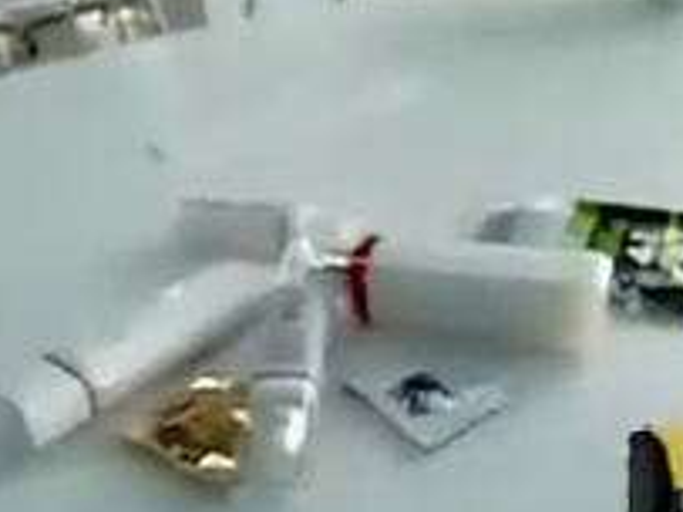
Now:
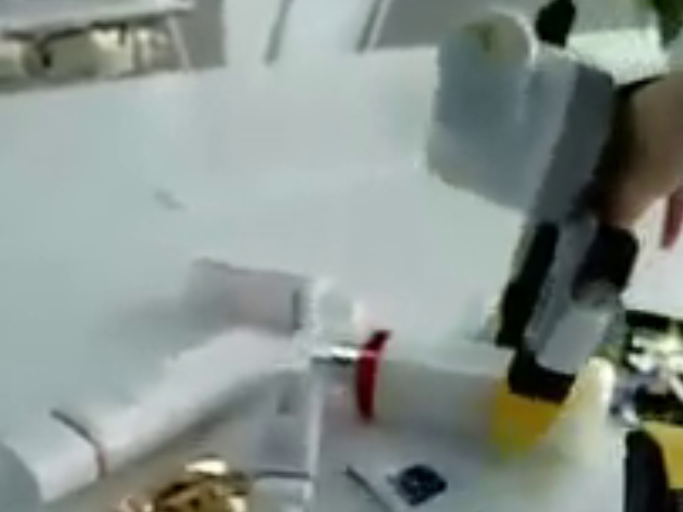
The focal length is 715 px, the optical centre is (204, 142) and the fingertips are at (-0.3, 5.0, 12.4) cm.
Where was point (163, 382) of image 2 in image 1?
[153, 316]
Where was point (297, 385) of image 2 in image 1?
[295, 296]
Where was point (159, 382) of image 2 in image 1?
[149, 317]
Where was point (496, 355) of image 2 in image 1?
[489, 253]
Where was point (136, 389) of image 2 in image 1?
[126, 325]
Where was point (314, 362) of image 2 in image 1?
[309, 272]
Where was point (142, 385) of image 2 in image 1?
[132, 322]
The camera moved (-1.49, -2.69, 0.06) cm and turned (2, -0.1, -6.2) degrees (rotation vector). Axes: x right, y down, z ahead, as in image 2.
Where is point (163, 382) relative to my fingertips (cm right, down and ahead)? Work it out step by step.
Match in image 1: (153, 316)
Lens distortion: too large to triangulate
Depth by eye ≈ 34.8 cm
Right of the camera ≈ -2.1 cm
Down from the camera ≈ 12.1 cm
Offset = (right, down, depth) - fingertips = (-2.1, 12.1, 34.8) - (-0.3, 5.0, 12.4) = (-1.8, 7.1, 22.4) cm
Would closing now pinch that exact spot? no
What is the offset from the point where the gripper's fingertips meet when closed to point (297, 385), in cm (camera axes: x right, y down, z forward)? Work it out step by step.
Match in image 1: (295, 296)
Lens distortion: too large to triangulate
Depth by eye ≈ 34.2 cm
Right of the camera ≈ 4.7 cm
Down from the camera ≈ 12.2 cm
Offset = (right, down, depth) - fingertips = (4.7, 12.2, 34.2) - (-0.3, 5.0, 12.4) = (5.0, 7.2, 21.8) cm
Would closing now pinch that exact spot? no
